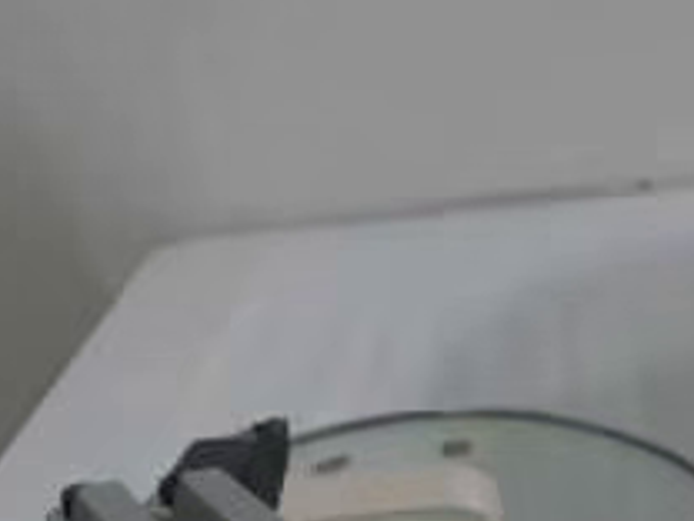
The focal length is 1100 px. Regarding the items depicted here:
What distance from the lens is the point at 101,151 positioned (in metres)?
0.761

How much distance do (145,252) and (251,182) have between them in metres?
0.096

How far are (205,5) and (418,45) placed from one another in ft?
0.458

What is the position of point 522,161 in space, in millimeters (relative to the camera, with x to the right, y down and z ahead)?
(118, -66, 720)

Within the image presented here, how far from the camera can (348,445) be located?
492 mm

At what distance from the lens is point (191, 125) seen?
0.744m

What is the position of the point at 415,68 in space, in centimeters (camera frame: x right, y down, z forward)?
(4.6, -12.5, 70.5)

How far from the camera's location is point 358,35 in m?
0.701

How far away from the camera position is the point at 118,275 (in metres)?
0.800

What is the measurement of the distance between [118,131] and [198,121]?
0.056 metres

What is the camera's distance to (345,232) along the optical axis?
732 millimetres

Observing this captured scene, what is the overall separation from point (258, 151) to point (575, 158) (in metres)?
0.212

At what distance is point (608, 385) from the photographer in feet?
1.679

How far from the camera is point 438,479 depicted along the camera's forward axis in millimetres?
356

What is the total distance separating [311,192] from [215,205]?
0.225 feet

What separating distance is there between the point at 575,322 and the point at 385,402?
0.370 ft

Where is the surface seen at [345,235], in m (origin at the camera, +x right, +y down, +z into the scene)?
(0.001, -0.018, 0.732)

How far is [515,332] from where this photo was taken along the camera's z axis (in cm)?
57.4
